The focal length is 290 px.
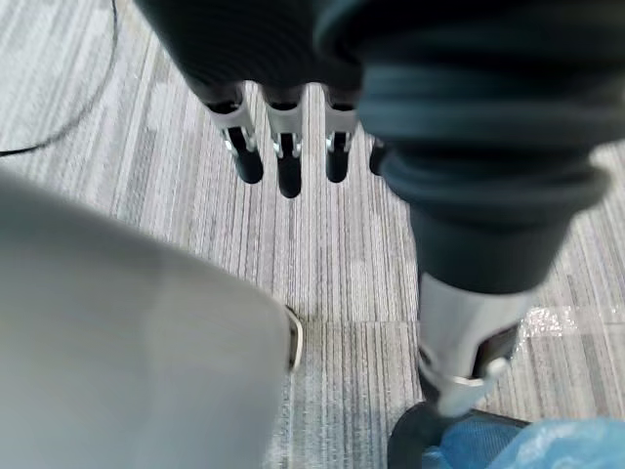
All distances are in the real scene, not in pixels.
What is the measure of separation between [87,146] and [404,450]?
0.72 meters

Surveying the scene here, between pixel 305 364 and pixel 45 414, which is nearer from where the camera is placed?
pixel 45 414

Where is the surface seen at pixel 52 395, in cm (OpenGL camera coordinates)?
(-8.9, -4.9, -9.6)

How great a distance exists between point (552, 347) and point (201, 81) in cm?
71.1

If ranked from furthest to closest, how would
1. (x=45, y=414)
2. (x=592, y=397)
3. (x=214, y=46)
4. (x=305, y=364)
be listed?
(x=592, y=397)
(x=305, y=364)
(x=45, y=414)
(x=214, y=46)

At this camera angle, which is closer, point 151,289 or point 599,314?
point 151,289

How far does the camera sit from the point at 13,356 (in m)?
0.09

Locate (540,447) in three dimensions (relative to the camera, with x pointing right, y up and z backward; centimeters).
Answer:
(15.2, -14.3, -20.9)

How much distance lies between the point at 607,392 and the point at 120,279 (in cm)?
79.9

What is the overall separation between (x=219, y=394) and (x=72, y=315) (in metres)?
0.08

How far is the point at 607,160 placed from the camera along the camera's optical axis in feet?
2.43

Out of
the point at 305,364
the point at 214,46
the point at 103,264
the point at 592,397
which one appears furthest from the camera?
the point at 592,397

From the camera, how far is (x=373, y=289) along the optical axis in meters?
0.54

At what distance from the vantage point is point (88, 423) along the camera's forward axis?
0.10m

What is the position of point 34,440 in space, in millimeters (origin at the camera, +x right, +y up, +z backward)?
(-91, -62, -91)

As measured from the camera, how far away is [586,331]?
0.59 m

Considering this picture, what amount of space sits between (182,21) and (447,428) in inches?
18.98

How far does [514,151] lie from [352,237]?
514 millimetres

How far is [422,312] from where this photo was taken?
73mm

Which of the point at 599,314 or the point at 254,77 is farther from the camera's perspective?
the point at 599,314

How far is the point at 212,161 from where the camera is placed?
55.8 cm

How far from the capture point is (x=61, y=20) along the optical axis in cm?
59.7

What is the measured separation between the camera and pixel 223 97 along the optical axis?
97 millimetres
